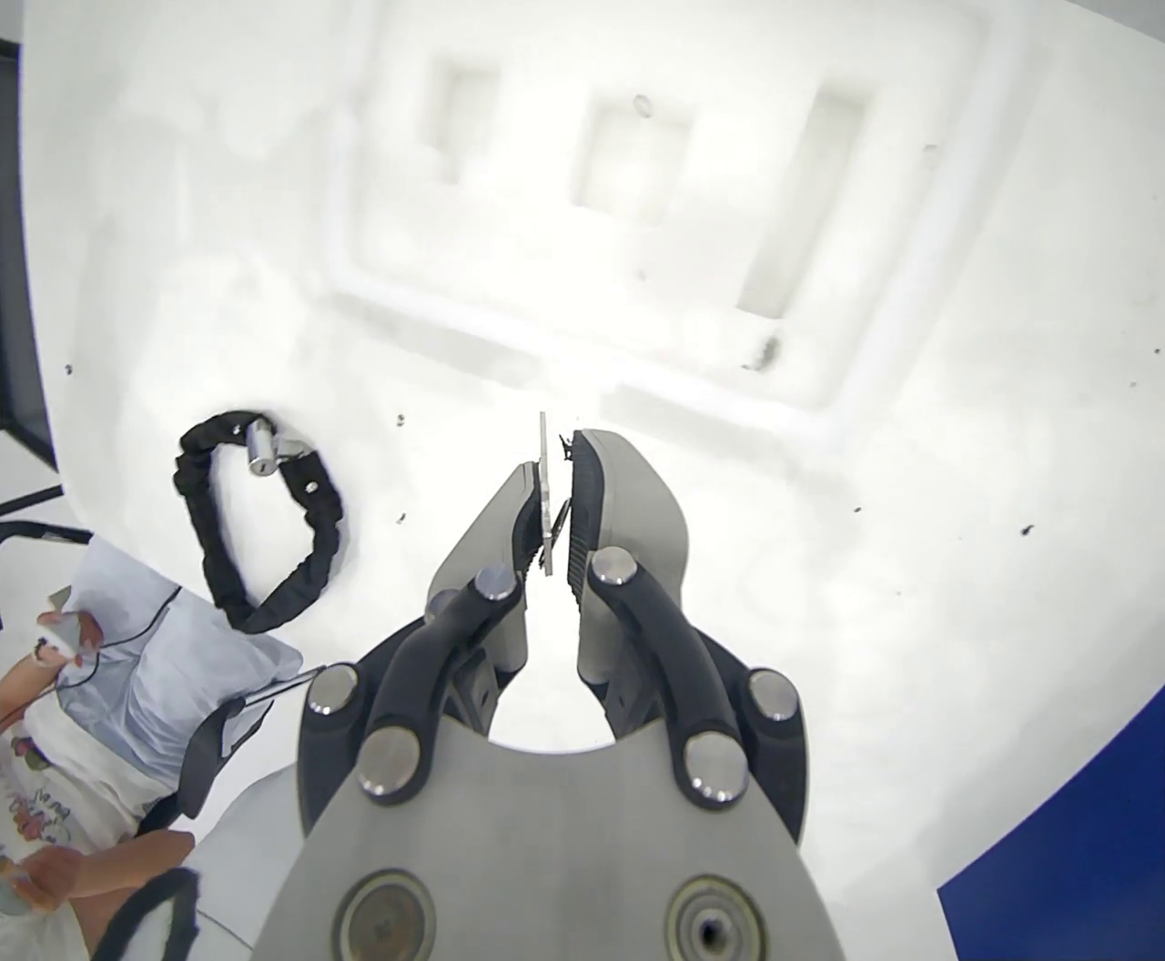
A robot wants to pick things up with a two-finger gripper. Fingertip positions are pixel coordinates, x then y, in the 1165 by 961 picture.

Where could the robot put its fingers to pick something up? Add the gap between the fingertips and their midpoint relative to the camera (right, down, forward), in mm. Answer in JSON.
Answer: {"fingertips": [[295, 553], [341, 586]], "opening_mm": 53, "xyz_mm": [-230, 93, 386]}

